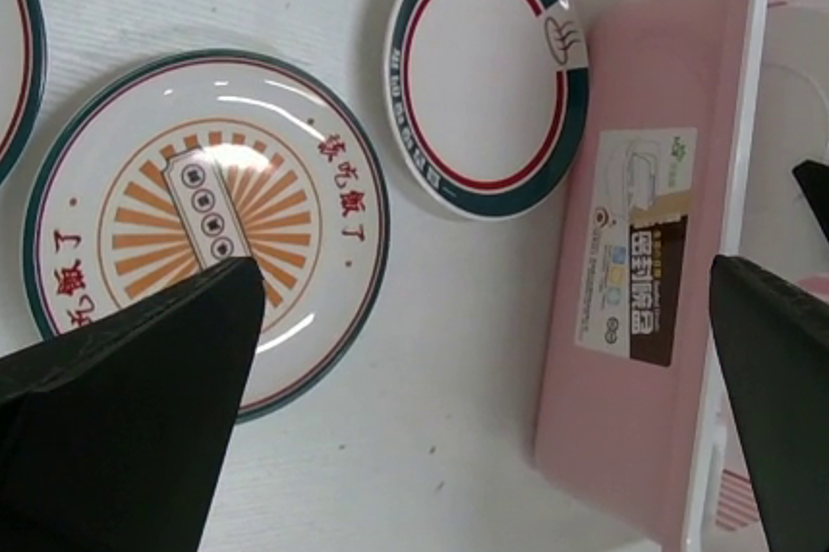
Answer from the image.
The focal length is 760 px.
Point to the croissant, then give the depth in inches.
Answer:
not in frame
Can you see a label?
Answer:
yep
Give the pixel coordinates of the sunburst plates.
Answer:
(205, 222)
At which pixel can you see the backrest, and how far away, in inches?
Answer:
backrest not found
